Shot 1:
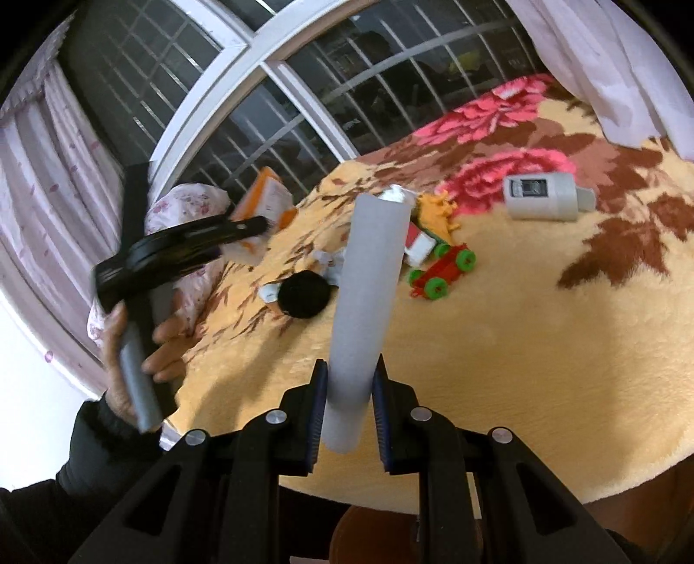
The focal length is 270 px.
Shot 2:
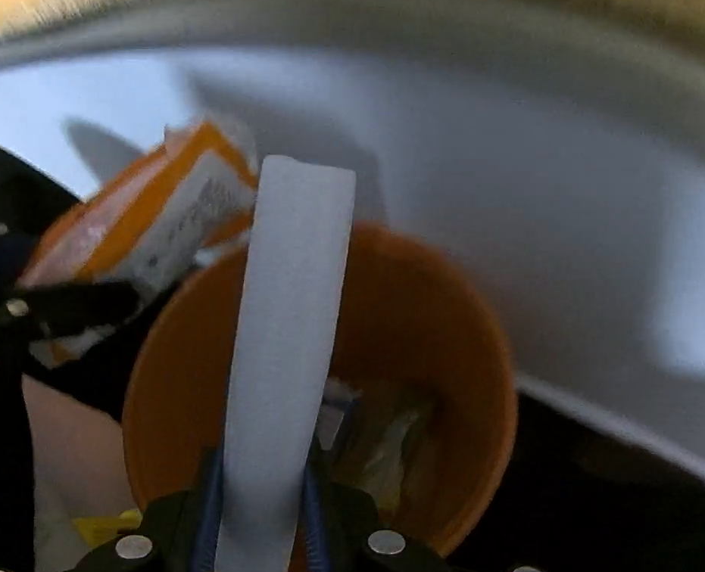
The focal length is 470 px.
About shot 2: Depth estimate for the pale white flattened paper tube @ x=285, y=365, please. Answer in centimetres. The camera is 10.0 cm from the pale white flattened paper tube @ x=285, y=365.
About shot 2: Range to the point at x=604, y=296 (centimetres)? Looks like 24.4 cm.
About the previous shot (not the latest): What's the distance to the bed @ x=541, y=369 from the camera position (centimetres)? 11.6 cm.
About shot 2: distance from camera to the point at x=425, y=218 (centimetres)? It's roughly 27.1 cm from the lens.
